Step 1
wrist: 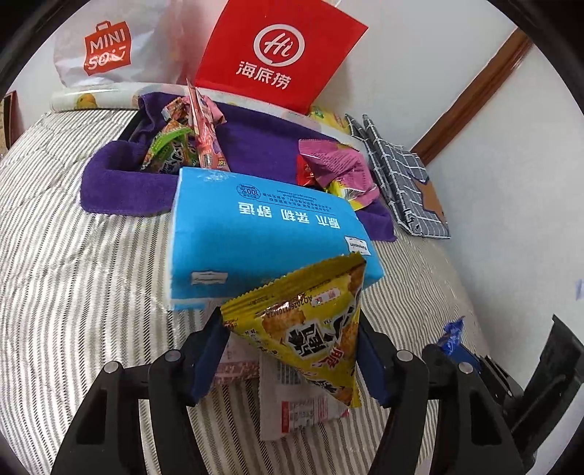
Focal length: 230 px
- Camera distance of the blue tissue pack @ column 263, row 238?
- 12.6 centimeters
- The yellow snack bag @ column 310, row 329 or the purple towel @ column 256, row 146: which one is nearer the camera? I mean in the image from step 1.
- The yellow snack bag
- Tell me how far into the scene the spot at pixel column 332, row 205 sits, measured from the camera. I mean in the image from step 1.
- 17.9 centimeters
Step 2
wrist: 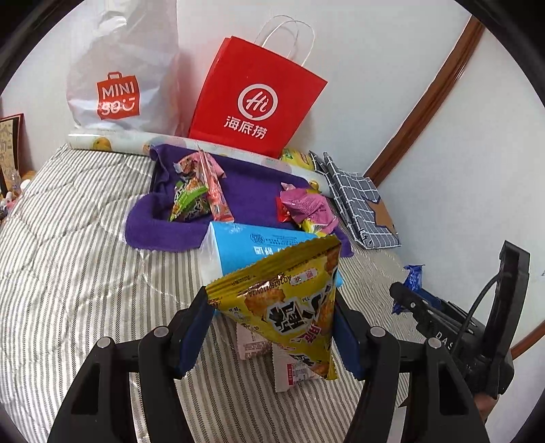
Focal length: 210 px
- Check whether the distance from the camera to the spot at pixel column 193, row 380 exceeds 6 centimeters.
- Yep
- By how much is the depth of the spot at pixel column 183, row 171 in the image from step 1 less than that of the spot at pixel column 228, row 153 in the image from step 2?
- 25.6 centimeters
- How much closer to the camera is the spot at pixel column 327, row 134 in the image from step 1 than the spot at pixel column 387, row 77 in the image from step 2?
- 6.6 centimeters
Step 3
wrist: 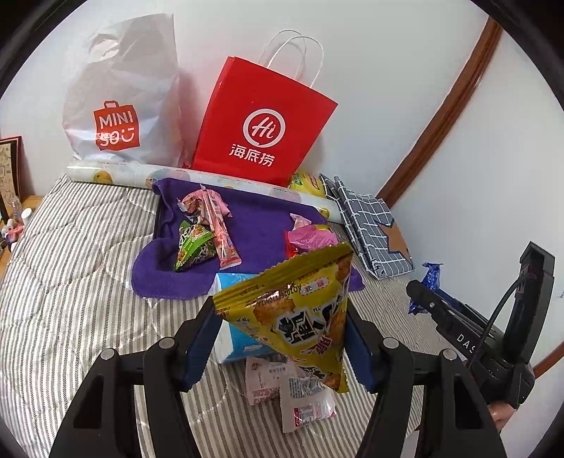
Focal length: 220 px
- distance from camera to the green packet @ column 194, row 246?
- 24.3 centimeters
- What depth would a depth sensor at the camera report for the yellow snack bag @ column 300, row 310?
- 8.8 centimeters
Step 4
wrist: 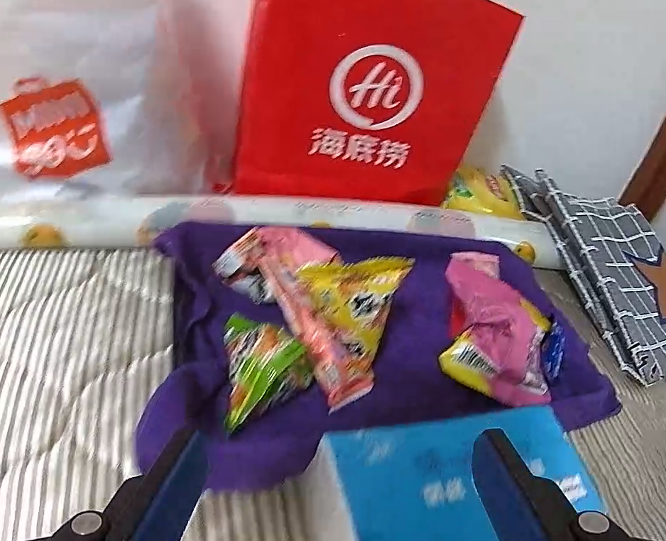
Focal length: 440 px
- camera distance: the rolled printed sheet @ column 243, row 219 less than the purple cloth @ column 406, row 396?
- Nope
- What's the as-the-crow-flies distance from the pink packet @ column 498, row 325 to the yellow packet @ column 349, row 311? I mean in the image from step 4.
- 11.2 centimeters
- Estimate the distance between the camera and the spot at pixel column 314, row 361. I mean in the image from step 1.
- 9.3 centimeters
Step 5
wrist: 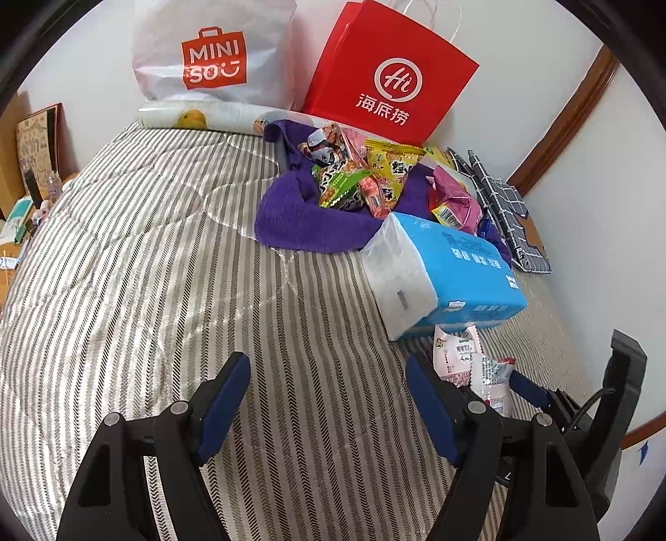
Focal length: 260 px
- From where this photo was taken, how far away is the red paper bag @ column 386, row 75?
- 29.1 centimeters
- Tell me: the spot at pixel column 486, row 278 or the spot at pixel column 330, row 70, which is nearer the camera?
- The spot at pixel column 486, row 278
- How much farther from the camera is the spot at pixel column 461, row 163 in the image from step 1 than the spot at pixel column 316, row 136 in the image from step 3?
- 7.6 centimeters
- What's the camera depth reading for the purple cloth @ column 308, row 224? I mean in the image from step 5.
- 18.7 centimeters
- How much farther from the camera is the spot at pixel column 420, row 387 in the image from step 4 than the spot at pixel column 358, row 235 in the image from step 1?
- 13.4 centimeters
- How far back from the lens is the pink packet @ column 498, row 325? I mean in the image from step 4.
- 29.9 centimeters
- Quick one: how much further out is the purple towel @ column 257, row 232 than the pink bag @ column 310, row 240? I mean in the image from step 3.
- 6.3 centimeters
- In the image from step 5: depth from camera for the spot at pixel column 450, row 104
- 33.0 centimeters
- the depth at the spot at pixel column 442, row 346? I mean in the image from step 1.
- 14.9 centimeters
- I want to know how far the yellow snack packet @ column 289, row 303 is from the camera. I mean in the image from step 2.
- 8.8 centimeters
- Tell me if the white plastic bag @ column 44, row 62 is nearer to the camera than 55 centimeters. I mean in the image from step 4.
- Yep
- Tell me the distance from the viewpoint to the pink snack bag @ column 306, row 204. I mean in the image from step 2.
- 31.4 centimeters
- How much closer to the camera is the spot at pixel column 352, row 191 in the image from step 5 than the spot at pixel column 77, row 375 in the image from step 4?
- 3.4 centimeters
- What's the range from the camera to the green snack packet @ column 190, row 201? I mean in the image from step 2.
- 23.6 centimeters
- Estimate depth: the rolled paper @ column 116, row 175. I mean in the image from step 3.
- 28.5 centimeters
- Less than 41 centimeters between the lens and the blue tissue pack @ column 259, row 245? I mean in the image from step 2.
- Yep
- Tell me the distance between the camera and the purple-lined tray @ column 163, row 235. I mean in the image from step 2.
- 21.0 centimeters
